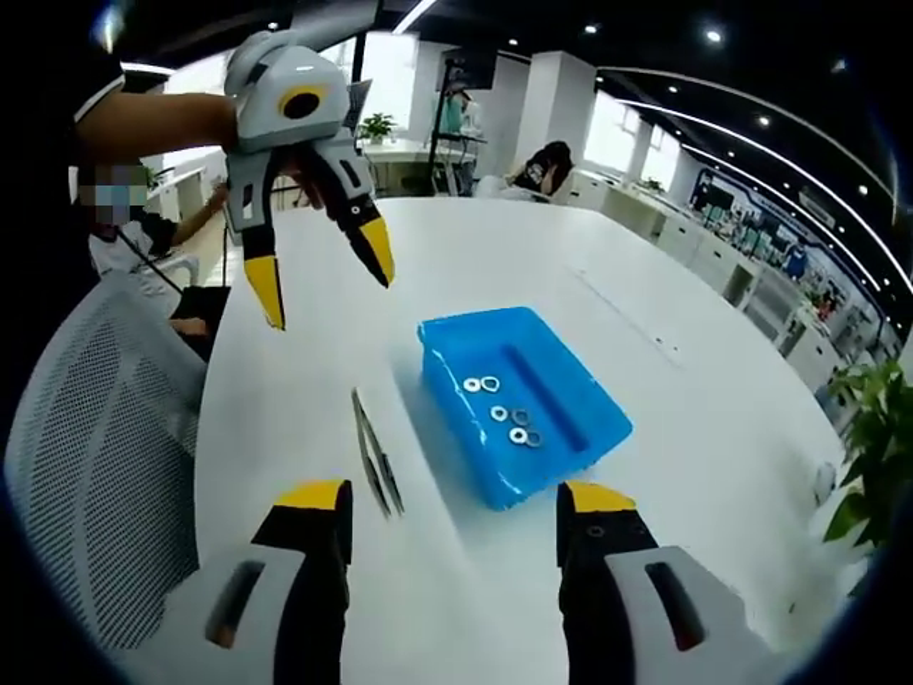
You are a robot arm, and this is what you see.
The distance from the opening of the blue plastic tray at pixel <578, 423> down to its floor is 5 centimeters.
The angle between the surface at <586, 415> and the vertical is 7 degrees.
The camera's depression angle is 41 degrees.
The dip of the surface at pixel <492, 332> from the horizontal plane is 86 degrees.
